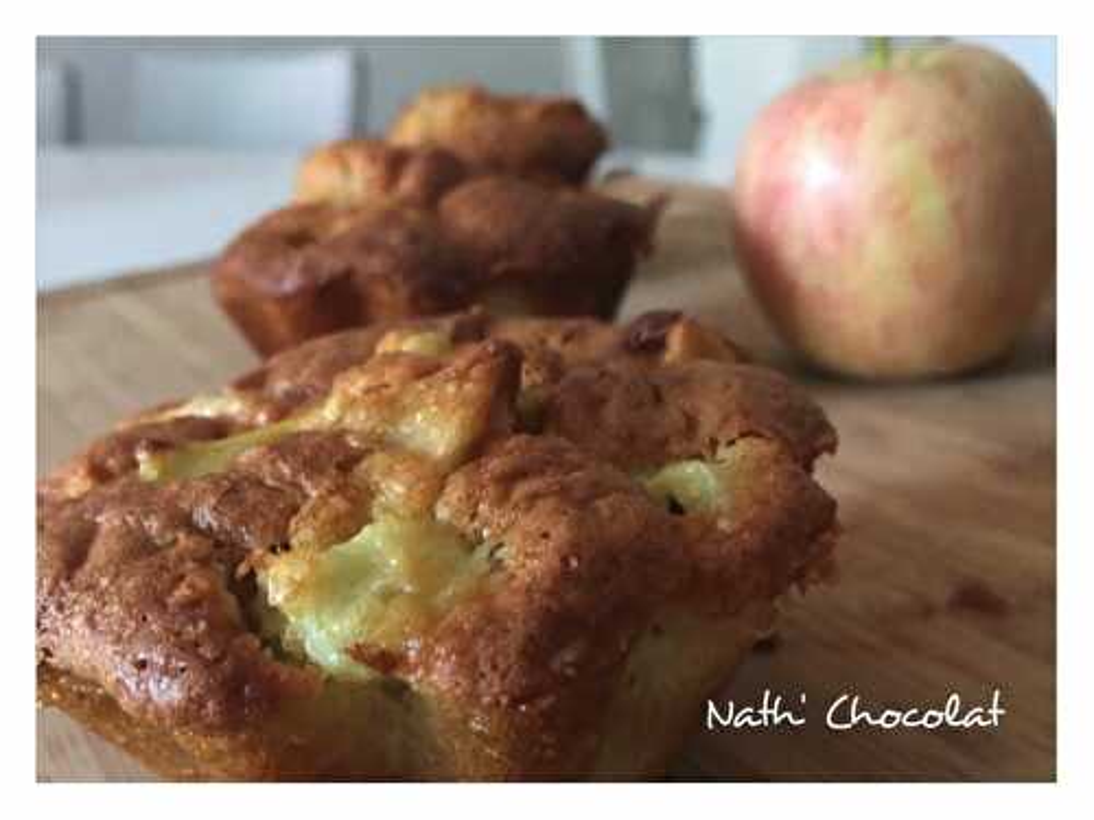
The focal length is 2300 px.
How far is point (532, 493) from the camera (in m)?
0.38
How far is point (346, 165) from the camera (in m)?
0.59
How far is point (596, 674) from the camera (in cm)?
36.8
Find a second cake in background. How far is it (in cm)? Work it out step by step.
Location: (506, 132)
Endpoints: (399, 116), (604, 147)
Apparent size = sqrt((604 - 399)**2 + (147 - 116)**2) = 207 px
Physical size ~ 5.7 cm
Distance = focal length * physical size / apparent size = 2300 * 5.7 / 207 = 63.3 cm
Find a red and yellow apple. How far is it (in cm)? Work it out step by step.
Location: (902, 213)
Endpoints: (801, 353), (1007, 60)
Apparent size = sqrt((1007 - 801)**2 + (353 - 60)**2) = 358 px
Physical size ~ 8.6 cm
Distance = focal length * physical size / apparent size = 2300 * 8.6 / 358 = 55.3 cm
